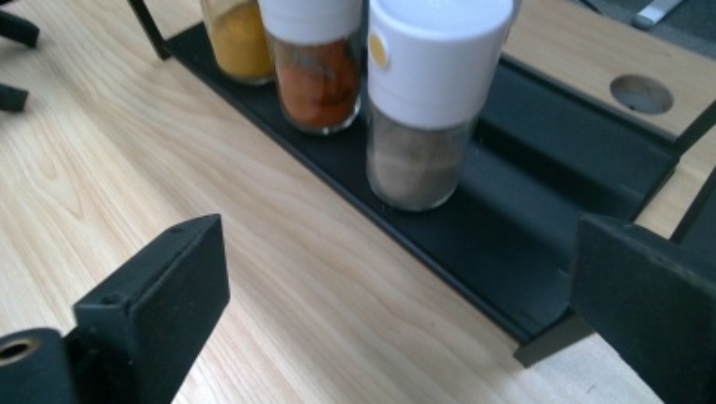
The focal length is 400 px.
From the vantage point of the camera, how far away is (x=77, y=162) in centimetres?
30.4

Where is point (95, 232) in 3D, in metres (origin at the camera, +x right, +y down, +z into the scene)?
(-0.181, 0.021, 0.270)

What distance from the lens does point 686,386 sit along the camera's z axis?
0.063 metres

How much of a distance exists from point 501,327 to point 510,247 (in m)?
0.051

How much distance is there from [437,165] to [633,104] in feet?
0.765

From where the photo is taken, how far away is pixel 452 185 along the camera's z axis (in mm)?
242

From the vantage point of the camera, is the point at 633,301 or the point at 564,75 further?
the point at 564,75

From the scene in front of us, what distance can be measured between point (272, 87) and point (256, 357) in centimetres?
20.8

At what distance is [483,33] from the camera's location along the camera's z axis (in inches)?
5.89

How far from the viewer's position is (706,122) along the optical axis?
0.256 m

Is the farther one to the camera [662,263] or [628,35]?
[628,35]

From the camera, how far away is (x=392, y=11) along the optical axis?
155 millimetres

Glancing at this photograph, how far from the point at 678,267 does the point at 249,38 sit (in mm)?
290

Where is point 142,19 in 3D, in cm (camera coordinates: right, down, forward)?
(-18.3, -15.6, 33.3)

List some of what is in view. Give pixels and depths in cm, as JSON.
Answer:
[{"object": "grey-spice jar", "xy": [428, 102], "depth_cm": 17.5}]

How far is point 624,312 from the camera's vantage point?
0.247 feet

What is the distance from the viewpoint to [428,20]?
0.151 m

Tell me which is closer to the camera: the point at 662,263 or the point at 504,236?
the point at 662,263
